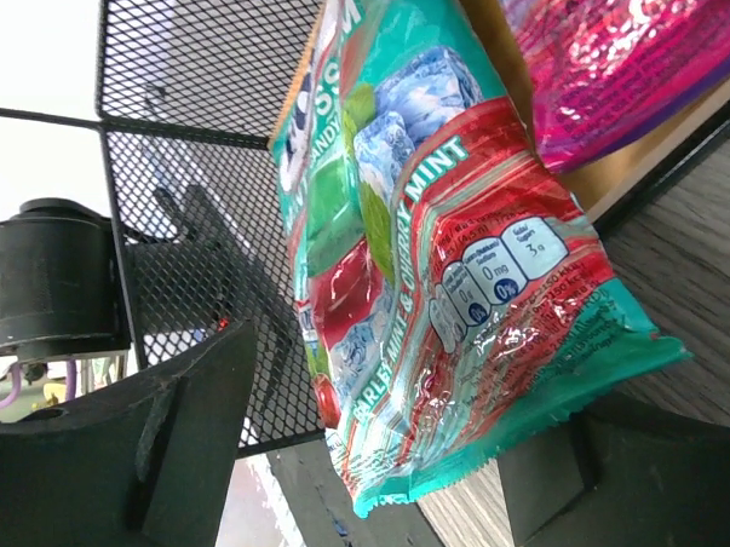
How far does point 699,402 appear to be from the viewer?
0.353 feet

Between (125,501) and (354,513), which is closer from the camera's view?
(125,501)

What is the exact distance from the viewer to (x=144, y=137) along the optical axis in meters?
0.209

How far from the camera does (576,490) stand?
0.249 feet

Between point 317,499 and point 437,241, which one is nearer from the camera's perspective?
point 437,241

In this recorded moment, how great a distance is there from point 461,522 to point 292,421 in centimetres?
7.3

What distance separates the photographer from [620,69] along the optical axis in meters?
0.073

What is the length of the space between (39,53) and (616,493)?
582 millimetres

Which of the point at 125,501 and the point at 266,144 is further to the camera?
the point at 266,144

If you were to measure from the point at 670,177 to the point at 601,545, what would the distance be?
0.083 metres

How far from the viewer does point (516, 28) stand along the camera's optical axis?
0.086 metres

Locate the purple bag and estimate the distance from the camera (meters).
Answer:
(624, 50), 0.072 meters

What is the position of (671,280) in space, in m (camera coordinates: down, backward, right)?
(0.002, -0.111, 0.073)

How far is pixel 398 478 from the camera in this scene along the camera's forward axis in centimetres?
10.7

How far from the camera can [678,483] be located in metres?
0.052

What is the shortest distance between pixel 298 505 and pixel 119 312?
150 millimetres

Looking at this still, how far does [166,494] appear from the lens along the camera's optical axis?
87mm

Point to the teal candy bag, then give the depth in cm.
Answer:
(432, 280), 9.0 cm

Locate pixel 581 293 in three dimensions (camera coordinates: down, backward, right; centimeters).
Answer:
(0.3, -7.1, 3.3)
